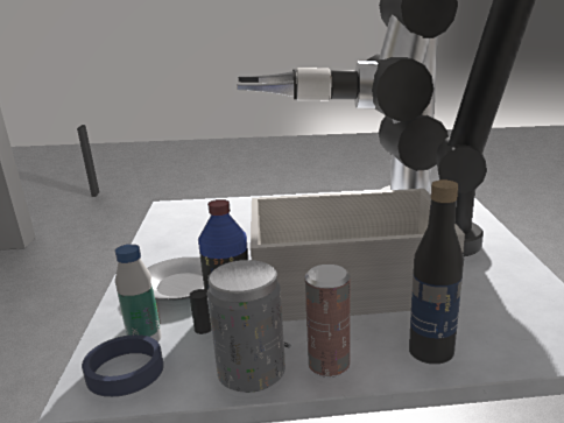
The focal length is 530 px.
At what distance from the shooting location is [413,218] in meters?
0.93

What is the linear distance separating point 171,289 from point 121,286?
0.575 ft

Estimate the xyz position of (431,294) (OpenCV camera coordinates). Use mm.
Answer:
(179, 99, 620)

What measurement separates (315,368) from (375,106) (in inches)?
20.91

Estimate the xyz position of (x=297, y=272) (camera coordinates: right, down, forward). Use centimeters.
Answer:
(2.2, 8.5, 74.1)

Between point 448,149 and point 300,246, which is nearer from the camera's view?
point 300,246

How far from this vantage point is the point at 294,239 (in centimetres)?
93.1

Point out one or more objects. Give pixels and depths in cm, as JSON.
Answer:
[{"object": "cylinder", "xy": [201, 311], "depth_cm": 74.0}, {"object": "plate", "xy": [176, 277], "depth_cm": 90.5}, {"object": "bottle", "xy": [437, 281], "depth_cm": 61.1}]

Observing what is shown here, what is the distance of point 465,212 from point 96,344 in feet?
2.05

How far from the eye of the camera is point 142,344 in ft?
2.34

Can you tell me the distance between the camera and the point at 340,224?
92.4 centimetres

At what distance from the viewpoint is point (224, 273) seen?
0.62 metres

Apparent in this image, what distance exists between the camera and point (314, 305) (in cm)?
61.1

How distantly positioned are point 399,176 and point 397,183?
0.02 meters

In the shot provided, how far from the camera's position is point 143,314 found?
2.347 ft

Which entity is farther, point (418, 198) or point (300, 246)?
point (418, 198)

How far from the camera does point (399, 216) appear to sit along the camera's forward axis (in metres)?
0.92
